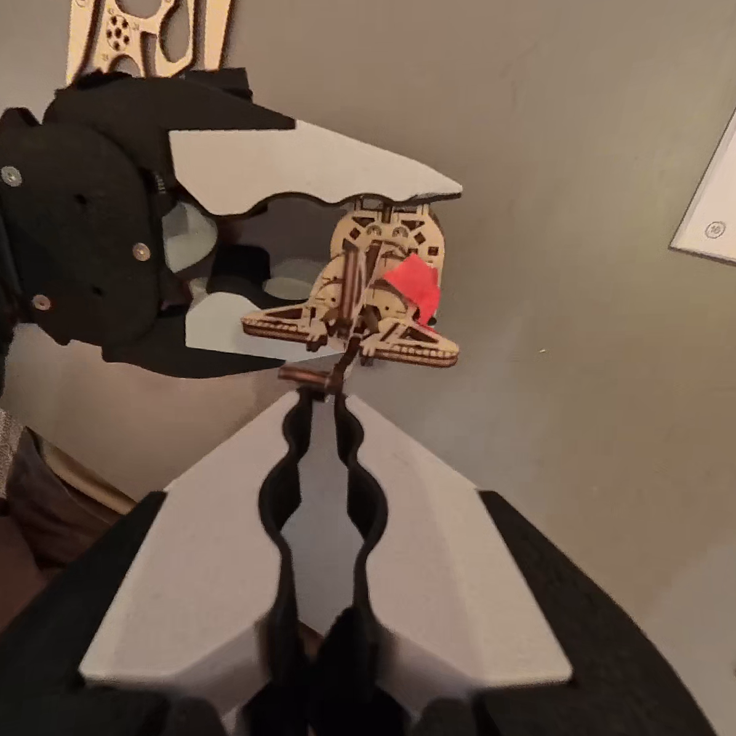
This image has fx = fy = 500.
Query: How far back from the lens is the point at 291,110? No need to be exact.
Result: 27 centimeters.
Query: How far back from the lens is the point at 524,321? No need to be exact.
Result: 26 centimeters.
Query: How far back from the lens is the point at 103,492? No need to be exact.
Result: 36 centimeters.
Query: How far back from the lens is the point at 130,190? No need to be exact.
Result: 17 centimeters.
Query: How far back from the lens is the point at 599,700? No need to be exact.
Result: 6 centimeters.
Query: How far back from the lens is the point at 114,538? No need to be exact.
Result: 8 centimeters.
